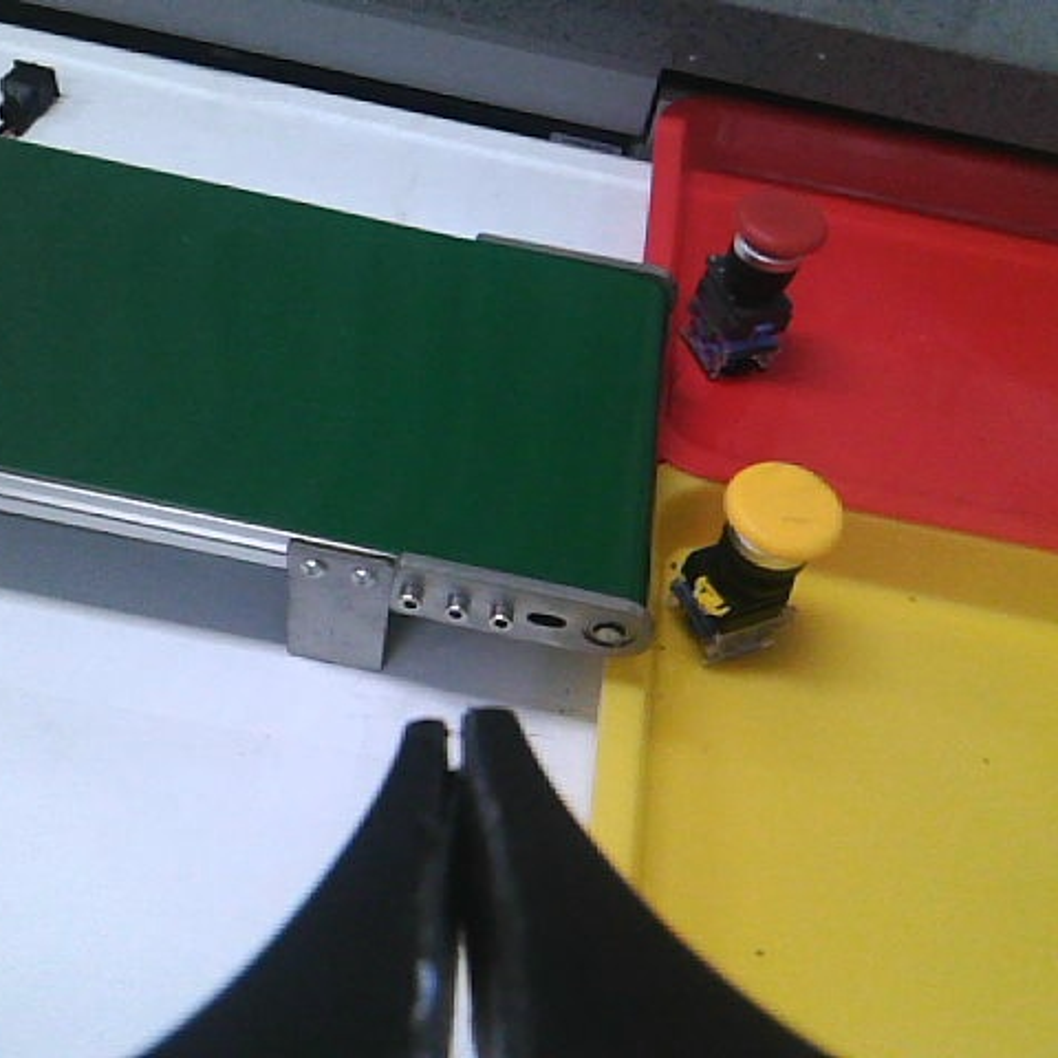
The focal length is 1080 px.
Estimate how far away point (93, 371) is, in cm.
35.6
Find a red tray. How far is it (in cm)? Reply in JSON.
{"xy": [968, 375], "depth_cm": 50.1}
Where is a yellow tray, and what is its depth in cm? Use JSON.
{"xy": [893, 814], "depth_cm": 36.8}
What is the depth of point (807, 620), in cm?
41.1
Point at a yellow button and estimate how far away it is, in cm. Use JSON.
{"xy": [781, 508], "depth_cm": 34.6}
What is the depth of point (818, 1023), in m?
0.326
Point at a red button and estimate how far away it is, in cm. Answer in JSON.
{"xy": [781, 221], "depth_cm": 43.1}
